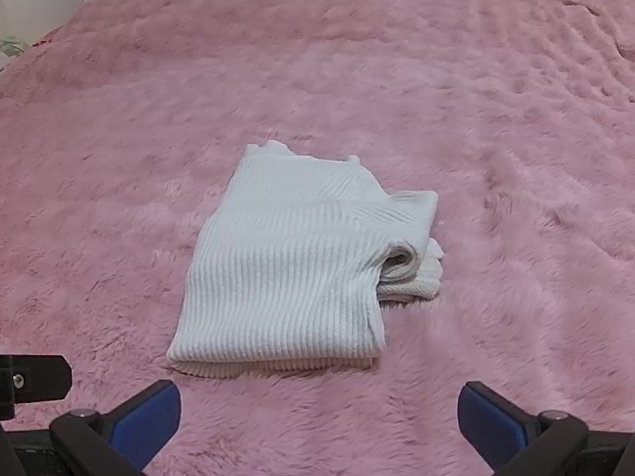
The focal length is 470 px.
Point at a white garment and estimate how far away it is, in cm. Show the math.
Location: (301, 252)
Edge pixels: (195, 246), (411, 300)
Apparent size = sqrt((411 - 195)^2 + (300 - 246)^2) = 223 px
Physical size ≈ 18.3 cm
Depth = focal length * physical size / apparent size = 470 * 18.3 / 223 = 38.6 cm
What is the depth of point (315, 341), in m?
0.31
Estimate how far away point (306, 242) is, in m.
0.36
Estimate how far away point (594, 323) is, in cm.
31.0
